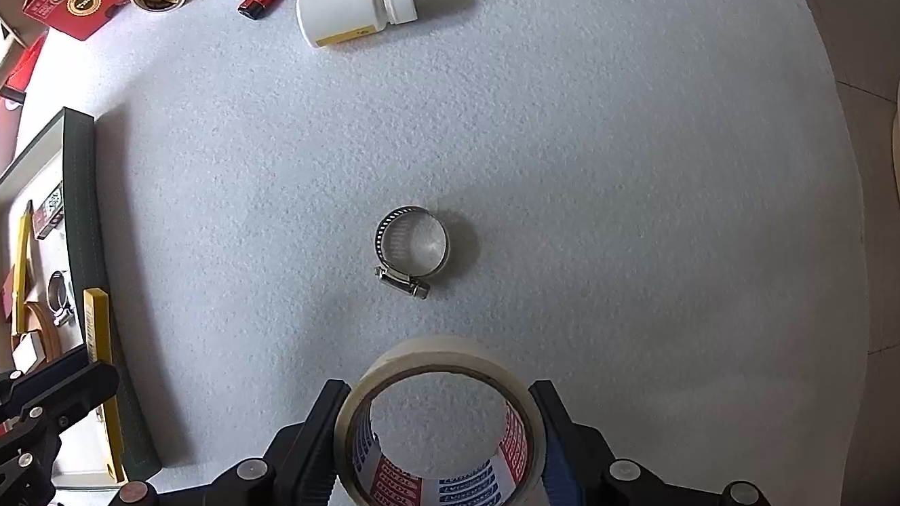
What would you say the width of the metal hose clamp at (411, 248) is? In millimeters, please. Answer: Approximately 43 millimeters
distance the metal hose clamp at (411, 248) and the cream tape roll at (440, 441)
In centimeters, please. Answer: Approximately 11.2 centimeters
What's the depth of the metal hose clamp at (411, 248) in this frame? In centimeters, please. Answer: Approximately 22.7 centimeters
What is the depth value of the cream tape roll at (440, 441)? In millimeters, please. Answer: Approximately 231 millimeters
